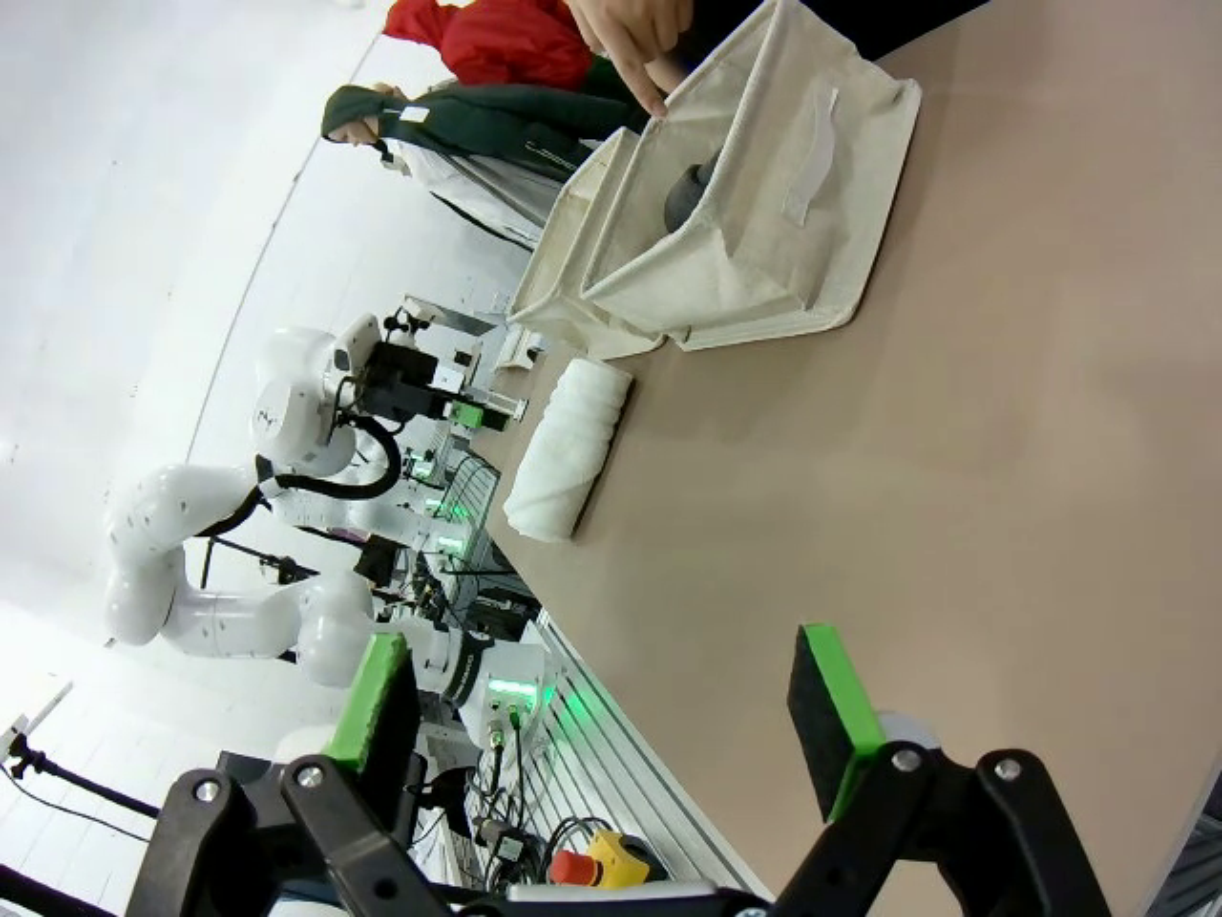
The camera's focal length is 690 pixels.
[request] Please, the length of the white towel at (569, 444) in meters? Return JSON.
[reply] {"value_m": 0.207}
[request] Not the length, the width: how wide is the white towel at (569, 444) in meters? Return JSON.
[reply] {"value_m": 0.082}
